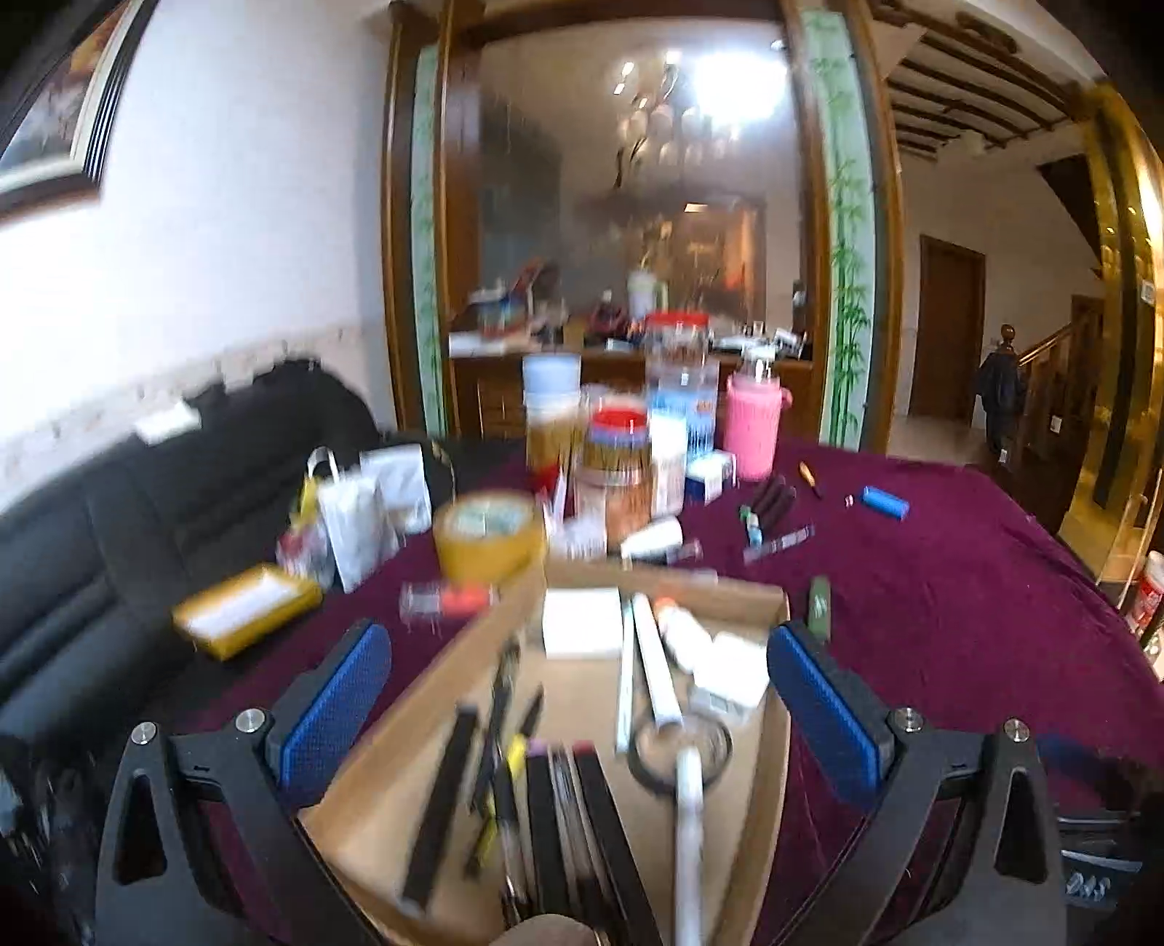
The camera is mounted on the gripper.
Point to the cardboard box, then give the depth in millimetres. column 582, row 728, 248 mm
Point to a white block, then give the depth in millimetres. column 582, row 621, 317 mm
